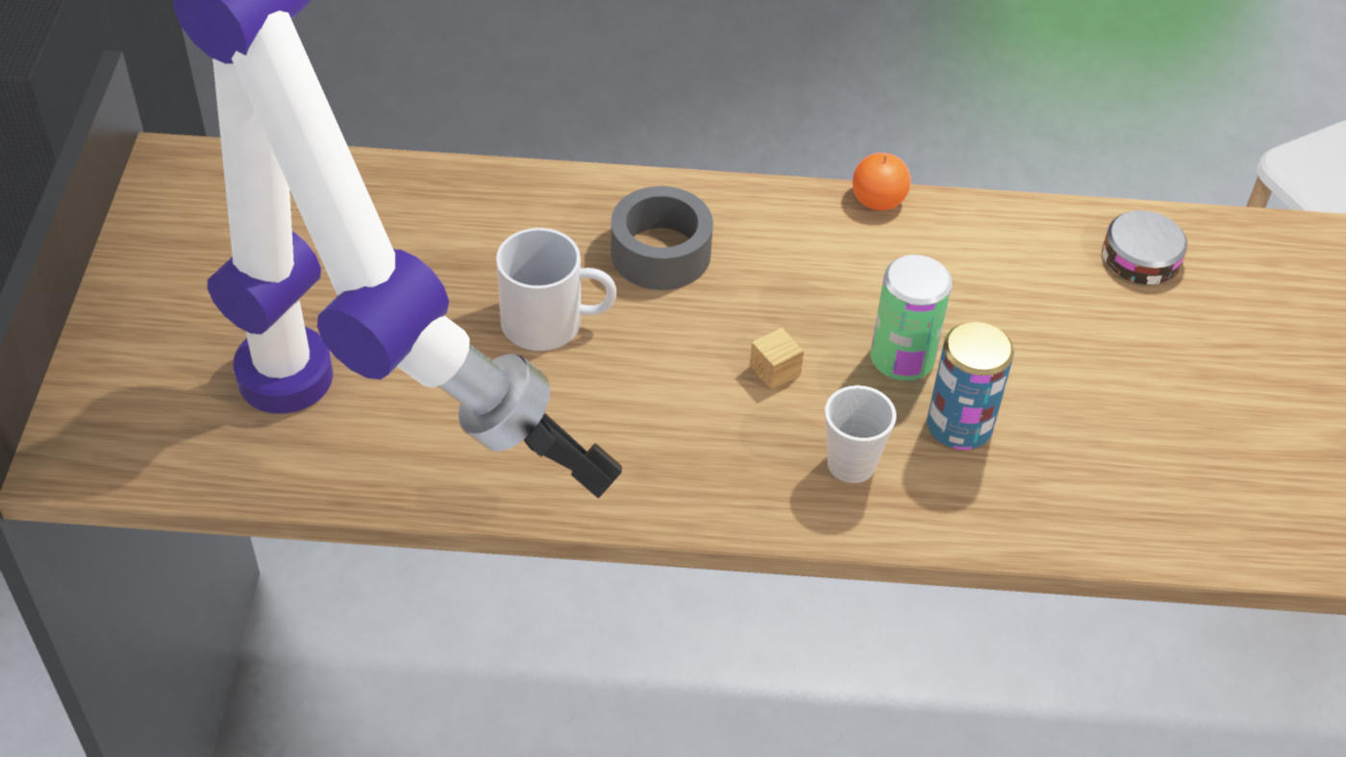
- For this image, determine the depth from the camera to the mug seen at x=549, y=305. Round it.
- Roughly 1.7m.
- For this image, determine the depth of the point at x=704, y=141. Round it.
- Roughly 3.3m.
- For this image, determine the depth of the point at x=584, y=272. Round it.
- Roughly 1.8m.
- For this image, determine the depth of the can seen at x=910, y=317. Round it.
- Roughly 1.7m.
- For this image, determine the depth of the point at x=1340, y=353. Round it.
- Roughly 1.8m.
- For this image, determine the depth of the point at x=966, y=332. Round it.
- Roughly 1.7m.
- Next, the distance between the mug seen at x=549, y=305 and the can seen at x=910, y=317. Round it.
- Roughly 0.4m.
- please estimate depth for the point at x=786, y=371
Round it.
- Roughly 1.8m.
